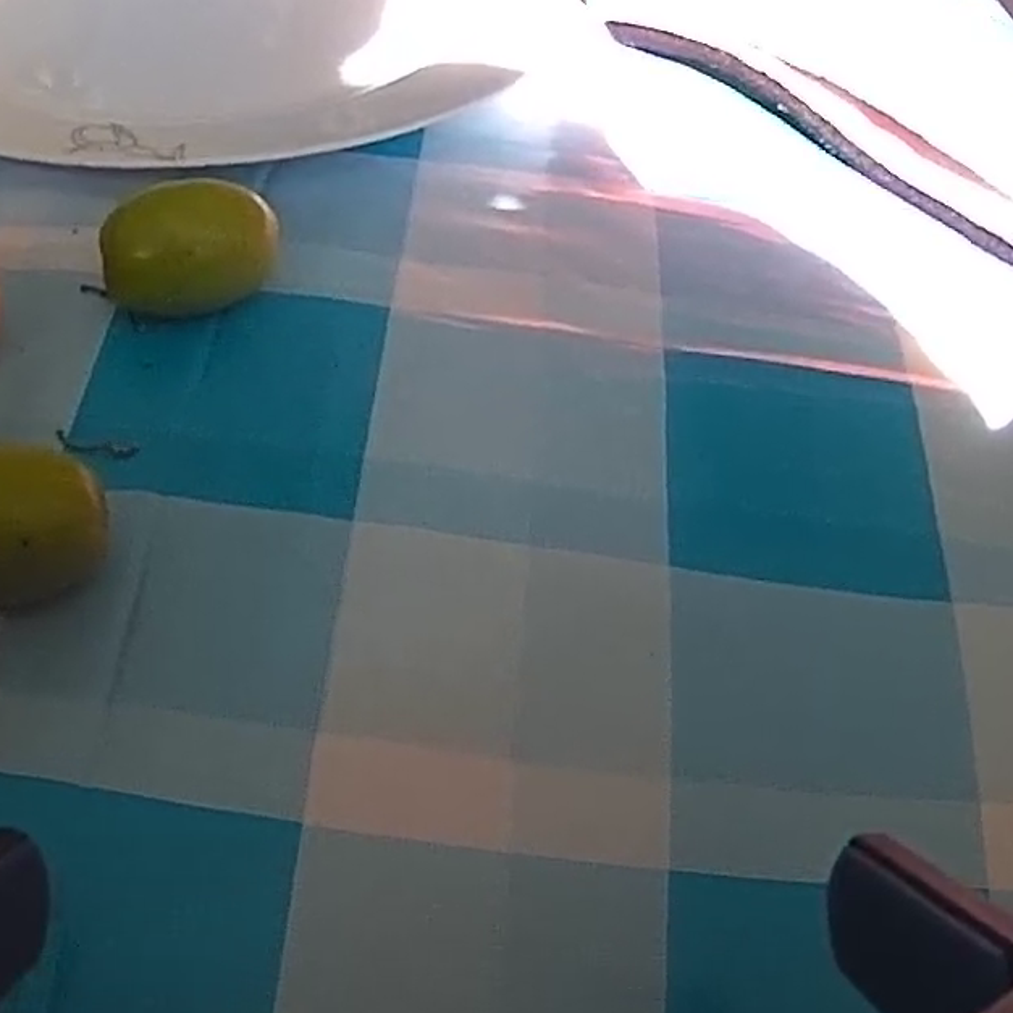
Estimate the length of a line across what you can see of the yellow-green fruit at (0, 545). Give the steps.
Actual span ≈ 2.7 cm
Opposite edges: (0, 441), (0, 609)
Apparent span = 609 - 441 = 168 px
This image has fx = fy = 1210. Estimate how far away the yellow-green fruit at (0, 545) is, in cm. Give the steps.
Depth = focal length × actual span / apparent span = 1210 × 2.7 / 168 = 19.4 cm
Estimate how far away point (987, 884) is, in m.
0.184
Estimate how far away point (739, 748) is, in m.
0.195
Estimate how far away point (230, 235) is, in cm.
22.8
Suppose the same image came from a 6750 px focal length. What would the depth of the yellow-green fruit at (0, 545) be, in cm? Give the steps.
Depth = focal length × actual span / apparent span = 6750 × 2.7 / 168 = 108.5 cm
